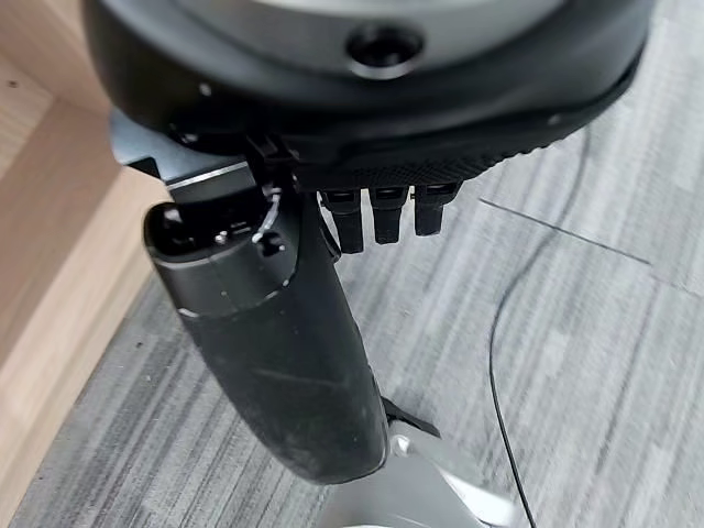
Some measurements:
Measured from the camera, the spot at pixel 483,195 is 62 cm away.
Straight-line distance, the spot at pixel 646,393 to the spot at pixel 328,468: 65 cm.
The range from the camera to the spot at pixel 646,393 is 53 cm.
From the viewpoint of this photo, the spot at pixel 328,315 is 8 cm away.
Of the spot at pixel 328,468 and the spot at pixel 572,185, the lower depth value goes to the spot at pixel 328,468.
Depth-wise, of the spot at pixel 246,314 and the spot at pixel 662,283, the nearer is the spot at pixel 246,314.
